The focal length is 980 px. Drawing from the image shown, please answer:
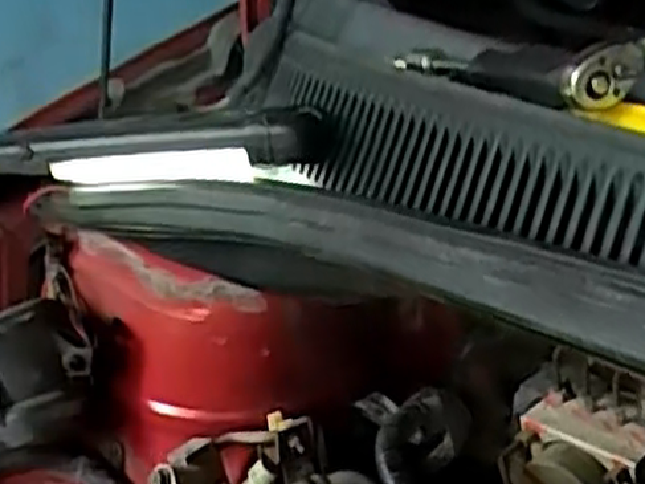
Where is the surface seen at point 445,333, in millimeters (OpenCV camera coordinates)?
(89, 66, 706)

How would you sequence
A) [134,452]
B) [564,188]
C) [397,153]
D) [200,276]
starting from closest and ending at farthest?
[564,188] → [397,153] → [200,276] → [134,452]

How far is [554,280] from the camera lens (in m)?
0.38

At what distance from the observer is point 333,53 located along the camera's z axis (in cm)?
56.9

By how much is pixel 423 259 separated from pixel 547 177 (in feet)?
0.22

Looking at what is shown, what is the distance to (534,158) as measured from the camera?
43.6cm

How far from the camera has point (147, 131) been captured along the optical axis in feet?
1.71

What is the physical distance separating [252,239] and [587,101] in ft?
0.63

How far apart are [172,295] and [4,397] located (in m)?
0.12

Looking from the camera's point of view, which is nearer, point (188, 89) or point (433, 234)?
point (433, 234)

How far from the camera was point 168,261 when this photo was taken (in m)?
0.59

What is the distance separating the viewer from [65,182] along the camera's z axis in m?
0.57

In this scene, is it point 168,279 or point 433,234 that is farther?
point 168,279

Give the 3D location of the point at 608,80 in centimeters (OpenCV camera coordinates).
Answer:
(12.1, -6.9, 40.8)

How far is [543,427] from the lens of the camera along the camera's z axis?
62.2 centimetres

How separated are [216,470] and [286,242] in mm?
184

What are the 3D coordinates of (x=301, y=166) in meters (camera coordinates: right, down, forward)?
(-0.011, -0.041, 0.533)

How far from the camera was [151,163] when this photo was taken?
539 millimetres

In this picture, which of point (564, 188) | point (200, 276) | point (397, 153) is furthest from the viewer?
point (200, 276)

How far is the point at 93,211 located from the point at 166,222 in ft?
0.18

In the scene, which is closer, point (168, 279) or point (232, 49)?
point (168, 279)

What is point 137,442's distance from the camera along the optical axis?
0.67 metres

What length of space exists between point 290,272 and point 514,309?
173 mm
